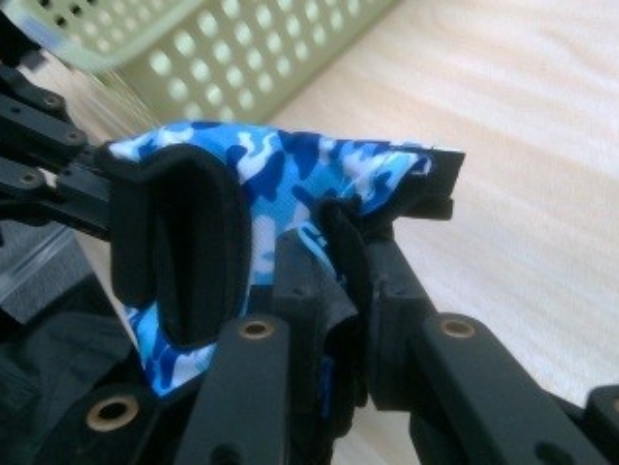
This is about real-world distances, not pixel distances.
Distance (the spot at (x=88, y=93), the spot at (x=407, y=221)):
0.306 m
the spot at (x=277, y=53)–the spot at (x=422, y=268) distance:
0.142 m
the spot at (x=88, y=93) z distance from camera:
0.350 m
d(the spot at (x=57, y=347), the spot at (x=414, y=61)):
0.347 m
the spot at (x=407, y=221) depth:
0.186 m
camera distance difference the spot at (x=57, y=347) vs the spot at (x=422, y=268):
0.168 m
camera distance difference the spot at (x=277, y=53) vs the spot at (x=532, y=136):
0.041 m
